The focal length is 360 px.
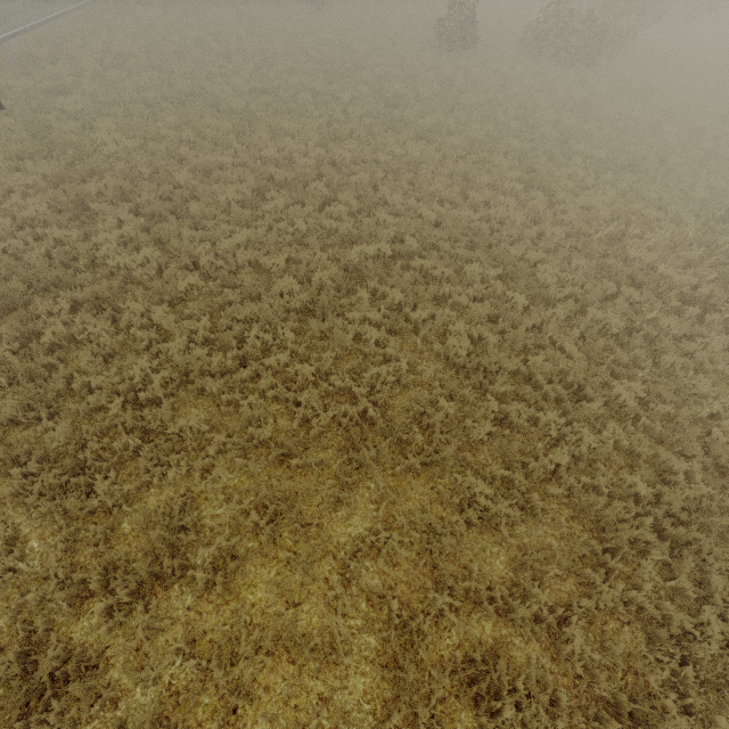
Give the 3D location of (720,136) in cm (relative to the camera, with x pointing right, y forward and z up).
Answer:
(1826, 1870, 1172)

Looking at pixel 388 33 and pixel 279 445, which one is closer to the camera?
pixel 279 445

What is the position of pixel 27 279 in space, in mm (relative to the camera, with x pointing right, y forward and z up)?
(-7914, 8570, 1995)

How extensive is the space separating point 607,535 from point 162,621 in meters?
6.90

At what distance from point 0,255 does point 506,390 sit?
1233 cm

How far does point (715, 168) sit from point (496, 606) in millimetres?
20547

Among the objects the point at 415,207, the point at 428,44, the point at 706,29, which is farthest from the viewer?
the point at 706,29

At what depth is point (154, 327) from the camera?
7.75m

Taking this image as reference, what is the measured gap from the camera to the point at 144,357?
22.8 feet

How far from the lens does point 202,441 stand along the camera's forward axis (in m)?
6.47

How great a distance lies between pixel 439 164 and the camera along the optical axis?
13.2m

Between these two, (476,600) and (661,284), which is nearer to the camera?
(476,600)

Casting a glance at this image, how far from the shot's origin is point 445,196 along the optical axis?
12.4 meters

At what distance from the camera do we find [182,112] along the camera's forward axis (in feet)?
45.9

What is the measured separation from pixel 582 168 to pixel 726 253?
6.17 meters

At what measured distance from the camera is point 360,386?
295 inches

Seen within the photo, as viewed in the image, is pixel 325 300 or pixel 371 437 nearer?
pixel 371 437

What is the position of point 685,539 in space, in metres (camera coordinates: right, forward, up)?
(5.30, 6.02, -2.89)

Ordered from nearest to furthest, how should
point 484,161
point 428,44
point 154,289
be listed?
point 154,289
point 484,161
point 428,44

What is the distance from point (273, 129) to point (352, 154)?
3.91 meters

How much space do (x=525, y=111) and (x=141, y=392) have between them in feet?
68.9

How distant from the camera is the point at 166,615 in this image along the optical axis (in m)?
5.08

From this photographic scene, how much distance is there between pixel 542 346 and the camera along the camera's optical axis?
877 cm
